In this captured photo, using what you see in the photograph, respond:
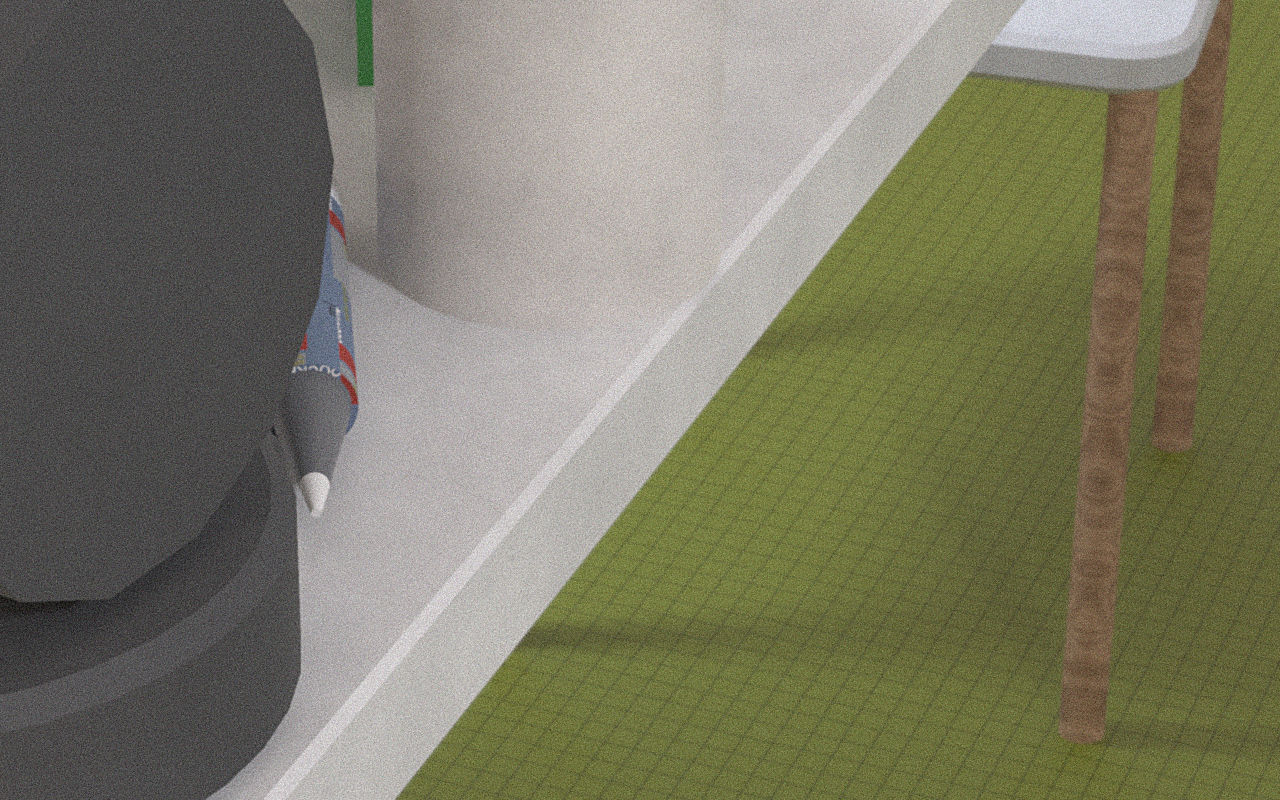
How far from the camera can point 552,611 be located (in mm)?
2430

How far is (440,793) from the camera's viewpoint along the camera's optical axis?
7.372 ft

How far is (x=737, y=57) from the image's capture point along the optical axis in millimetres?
866

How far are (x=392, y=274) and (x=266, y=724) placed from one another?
6.80 inches

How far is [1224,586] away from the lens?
8.097 ft

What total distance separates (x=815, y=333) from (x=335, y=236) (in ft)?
6.684

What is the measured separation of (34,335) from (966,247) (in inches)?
94.09

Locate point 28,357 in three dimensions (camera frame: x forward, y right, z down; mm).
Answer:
(542, -88, -6)

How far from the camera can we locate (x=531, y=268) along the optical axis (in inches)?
29.10

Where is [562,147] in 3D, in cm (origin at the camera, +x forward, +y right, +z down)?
(72.7, -1.5, -4.9)

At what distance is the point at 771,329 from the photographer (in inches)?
109.48

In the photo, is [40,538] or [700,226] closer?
[40,538]

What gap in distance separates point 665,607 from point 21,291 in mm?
1908

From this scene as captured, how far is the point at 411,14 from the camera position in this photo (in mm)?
726

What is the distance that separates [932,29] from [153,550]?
14.05 inches

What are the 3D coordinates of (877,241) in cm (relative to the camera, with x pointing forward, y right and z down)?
(291.3, 18.3, -12.2)

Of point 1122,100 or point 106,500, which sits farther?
point 1122,100

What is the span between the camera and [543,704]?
2.333 meters

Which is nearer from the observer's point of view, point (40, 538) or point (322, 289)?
point (40, 538)

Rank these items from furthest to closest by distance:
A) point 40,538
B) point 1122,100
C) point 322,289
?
1. point 1122,100
2. point 322,289
3. point 40,538

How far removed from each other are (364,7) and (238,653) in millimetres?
279

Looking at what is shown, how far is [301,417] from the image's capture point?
26.91 inches

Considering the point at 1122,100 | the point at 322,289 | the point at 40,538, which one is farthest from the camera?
the point at 1122,100
